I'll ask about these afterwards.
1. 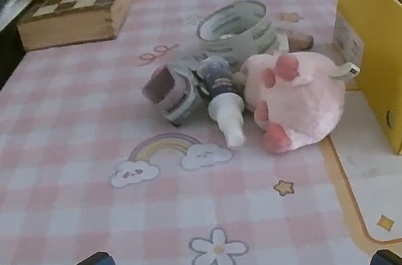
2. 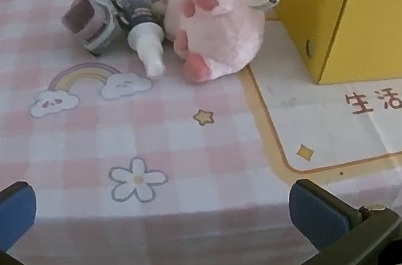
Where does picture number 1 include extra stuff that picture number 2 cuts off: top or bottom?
top
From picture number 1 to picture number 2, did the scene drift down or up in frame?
up
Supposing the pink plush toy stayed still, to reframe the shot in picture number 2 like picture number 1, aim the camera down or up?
up
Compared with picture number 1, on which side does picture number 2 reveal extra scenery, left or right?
right
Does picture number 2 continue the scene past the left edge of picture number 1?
no
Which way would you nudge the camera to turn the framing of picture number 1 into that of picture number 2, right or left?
right
